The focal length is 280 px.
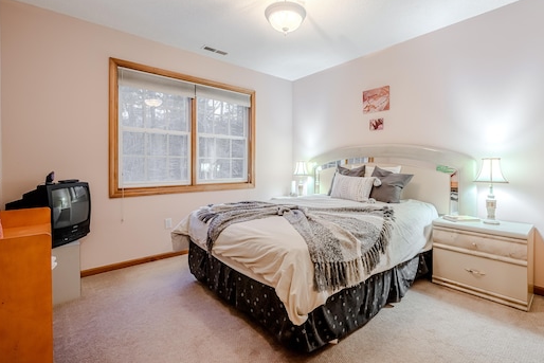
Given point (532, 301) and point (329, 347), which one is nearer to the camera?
point (329, 347)

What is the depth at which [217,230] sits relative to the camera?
7.07ft

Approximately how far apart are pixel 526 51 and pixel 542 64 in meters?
0.18

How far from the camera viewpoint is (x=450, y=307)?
2157 mm

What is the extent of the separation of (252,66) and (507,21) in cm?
309

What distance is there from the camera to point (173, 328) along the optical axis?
2045 millimetres

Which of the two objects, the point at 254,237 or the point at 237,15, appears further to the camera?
the point at 237,15

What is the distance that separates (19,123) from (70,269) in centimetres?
144

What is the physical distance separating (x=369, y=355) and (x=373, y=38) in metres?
3.15

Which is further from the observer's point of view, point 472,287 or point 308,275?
point 472,287

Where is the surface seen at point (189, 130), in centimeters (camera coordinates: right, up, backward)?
(-110, 70, -379)

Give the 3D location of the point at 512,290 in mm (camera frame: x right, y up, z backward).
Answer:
(1905, -857, -2104)

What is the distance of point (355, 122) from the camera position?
3.85 m

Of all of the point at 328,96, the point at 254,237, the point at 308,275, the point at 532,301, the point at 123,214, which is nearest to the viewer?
the point at 308,275

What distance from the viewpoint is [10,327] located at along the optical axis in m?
1.18

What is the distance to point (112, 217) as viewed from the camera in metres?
3.21

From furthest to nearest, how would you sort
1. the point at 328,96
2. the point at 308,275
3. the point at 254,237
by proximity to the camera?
the point at 328,96, the point at 254,237, the point at 308,275

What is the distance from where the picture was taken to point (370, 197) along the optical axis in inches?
119

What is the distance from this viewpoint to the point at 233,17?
274cm

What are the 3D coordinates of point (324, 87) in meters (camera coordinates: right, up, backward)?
(0.84, 1.51, -4.26)

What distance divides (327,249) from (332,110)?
2970 mm

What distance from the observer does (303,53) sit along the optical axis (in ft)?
11.8

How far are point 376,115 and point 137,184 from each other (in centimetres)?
317
